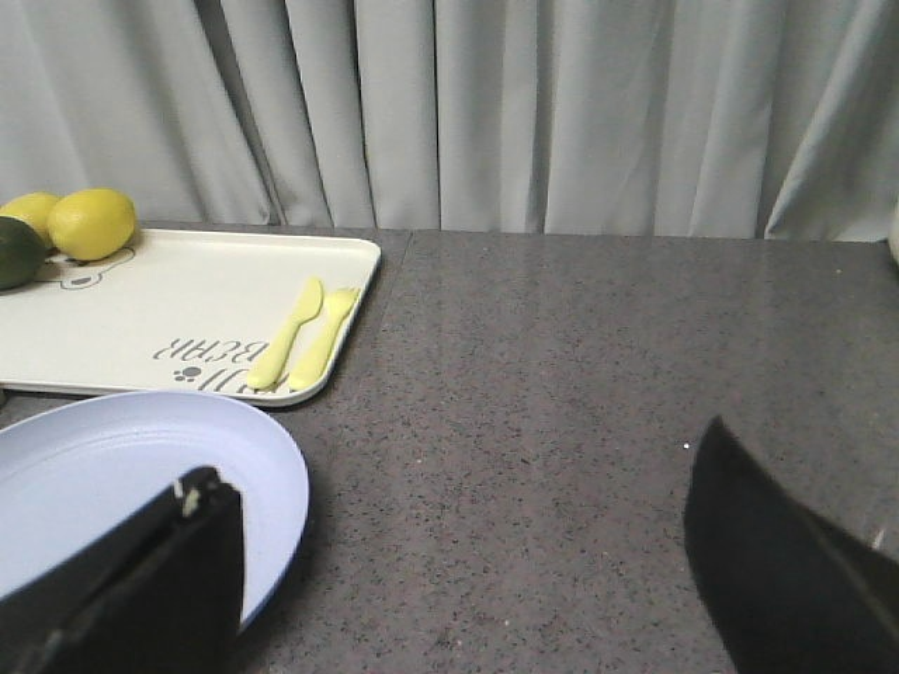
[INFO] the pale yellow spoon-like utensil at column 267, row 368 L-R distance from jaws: 13.8 cm to the left
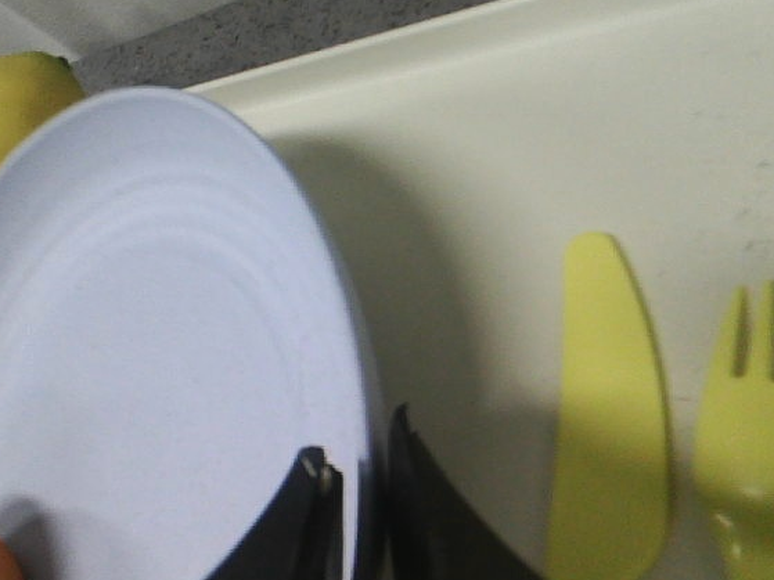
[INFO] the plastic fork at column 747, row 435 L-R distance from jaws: 6.8 cm to the right
